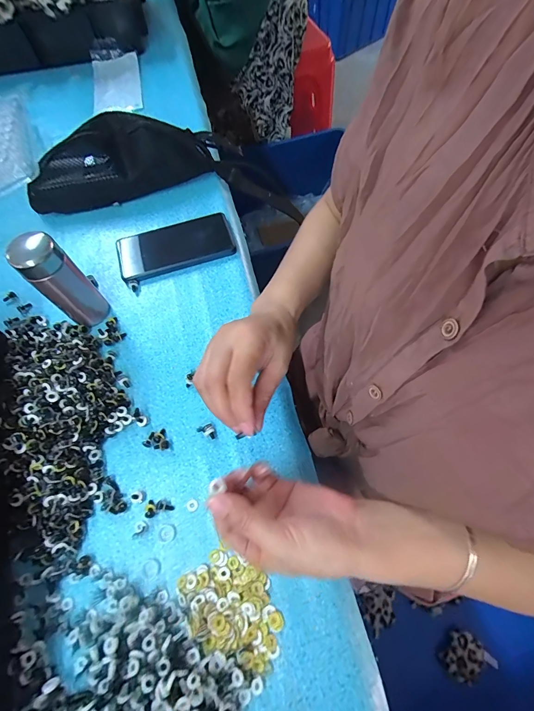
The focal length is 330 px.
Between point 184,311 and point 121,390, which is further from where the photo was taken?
point 184,311

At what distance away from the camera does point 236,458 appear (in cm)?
37.2

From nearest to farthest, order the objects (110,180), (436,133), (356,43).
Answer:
(436,133), (110,180), (356,43)

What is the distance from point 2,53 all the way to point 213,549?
3.142 ft

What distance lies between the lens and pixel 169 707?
27.3cm

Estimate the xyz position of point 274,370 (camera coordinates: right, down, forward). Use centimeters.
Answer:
(0.7, 1.4, 29.1)

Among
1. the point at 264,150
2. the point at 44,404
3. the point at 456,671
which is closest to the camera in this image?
the point at 44,404

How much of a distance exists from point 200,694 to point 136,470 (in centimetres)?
20.3

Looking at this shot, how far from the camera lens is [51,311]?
458mm

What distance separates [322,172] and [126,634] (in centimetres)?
163.4

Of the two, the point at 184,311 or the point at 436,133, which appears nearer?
the point at 436,133

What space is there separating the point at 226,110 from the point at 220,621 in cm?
161.7

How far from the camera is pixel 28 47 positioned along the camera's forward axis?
63.4 centimetres

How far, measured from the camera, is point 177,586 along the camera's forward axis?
320 millimetres

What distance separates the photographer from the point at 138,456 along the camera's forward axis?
1.240 ft

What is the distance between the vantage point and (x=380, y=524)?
25.7 cm

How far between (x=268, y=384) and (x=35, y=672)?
33.1 cm

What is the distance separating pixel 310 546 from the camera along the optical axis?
0.231m

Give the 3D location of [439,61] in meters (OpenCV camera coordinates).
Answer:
(0.103, -0.175, 0.199)

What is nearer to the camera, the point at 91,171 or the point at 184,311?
the point at 184,311

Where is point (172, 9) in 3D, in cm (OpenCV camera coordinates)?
(-25.3, -92.5, 89.0)

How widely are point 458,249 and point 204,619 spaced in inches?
14.25

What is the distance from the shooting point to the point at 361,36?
6.767 feet
